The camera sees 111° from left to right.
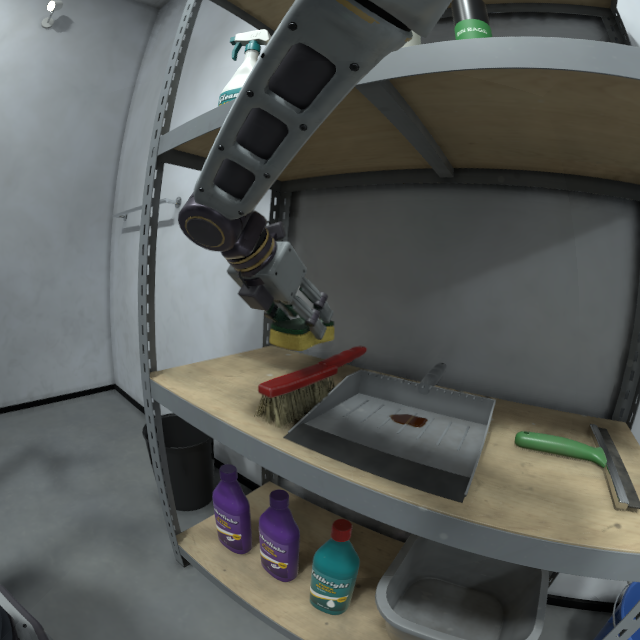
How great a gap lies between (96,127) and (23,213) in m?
0.64

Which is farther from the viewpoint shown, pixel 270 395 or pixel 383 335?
pixel 383 335

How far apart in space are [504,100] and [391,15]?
0.897ft

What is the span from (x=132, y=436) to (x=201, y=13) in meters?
2.10

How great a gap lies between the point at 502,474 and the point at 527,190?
20.53 inches

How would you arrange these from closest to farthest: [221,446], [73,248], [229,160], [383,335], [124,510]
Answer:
[229,160] → [383,335] → [124,510] → [221,446] → [73,248]

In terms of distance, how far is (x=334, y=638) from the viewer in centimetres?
43.8

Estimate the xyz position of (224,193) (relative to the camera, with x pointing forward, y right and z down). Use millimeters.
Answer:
(286, -90, -119)

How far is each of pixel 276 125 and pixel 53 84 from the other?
201.0 cm

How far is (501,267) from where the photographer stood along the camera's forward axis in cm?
58.1

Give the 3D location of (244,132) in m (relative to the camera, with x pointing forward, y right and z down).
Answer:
(0.229, -0.060, -0.149)

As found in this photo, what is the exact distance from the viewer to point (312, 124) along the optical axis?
200 mm

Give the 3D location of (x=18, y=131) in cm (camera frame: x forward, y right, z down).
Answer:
(98.7, -155.5, -97.2)

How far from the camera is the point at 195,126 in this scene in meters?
0.44

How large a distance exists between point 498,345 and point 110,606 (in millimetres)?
1087

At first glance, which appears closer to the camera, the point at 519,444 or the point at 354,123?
the point at 519,444

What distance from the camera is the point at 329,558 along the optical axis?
1.593 ft

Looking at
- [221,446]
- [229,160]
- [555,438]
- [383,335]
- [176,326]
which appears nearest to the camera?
[229,160]

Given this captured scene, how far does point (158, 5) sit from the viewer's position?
1.30 meters

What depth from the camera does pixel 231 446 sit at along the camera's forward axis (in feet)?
1.46

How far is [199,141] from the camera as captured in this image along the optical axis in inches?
20.90

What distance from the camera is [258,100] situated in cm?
18.9

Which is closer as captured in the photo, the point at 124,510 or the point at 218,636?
the point at 218,636
